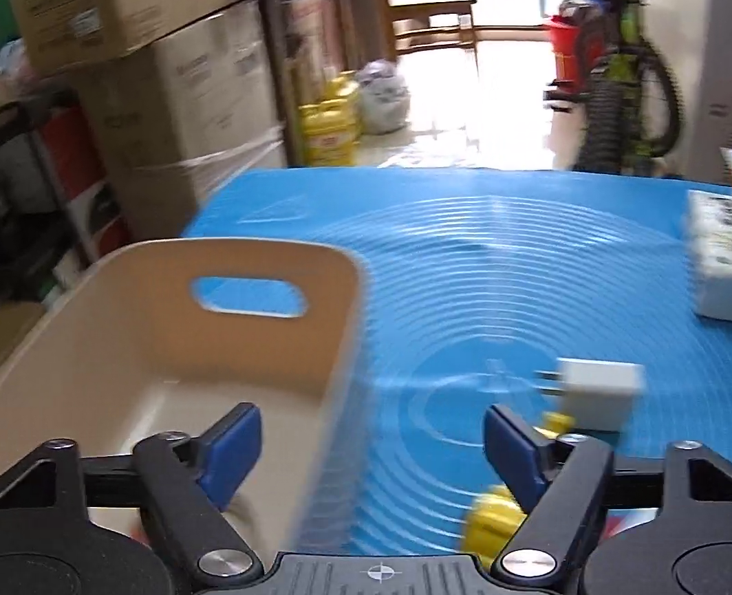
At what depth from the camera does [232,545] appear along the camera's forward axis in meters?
0.062

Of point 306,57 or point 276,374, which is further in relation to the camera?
point 306,57

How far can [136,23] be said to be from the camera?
741mm

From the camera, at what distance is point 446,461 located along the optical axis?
31.6 centimetres

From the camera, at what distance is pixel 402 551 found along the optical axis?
0.274m

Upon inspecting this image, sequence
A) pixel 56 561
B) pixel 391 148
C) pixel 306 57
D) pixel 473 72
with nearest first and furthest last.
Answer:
pixel 56 561, pixel 306 57, pixel 391 148, pixel 473 72

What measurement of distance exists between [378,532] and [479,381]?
133 millimetres

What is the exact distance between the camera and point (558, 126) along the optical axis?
1.766 m

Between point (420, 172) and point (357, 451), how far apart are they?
0.403 meters

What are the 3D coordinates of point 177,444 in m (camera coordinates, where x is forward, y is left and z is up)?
(0.093, 0.037, -0.029)

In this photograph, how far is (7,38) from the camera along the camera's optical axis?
945 millimetres

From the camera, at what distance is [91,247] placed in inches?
42.75

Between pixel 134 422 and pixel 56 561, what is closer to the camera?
pixel 56 561

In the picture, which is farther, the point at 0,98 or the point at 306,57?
the point at 306,57

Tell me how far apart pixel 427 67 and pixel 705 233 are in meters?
2.235

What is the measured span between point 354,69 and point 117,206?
121.0cm

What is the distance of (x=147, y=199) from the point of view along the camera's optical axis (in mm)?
1055

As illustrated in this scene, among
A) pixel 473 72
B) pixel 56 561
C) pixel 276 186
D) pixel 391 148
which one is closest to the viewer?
pixel 56 561

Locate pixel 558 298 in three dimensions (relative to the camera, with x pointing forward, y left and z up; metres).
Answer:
(0.413, -0.162, -0.001)

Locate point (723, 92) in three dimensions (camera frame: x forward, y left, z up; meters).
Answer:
(1.103, -0.994, 0.577)

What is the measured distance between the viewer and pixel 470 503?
0.290 metres

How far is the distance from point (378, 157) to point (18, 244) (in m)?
1.146

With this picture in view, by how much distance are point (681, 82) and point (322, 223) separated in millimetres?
1382
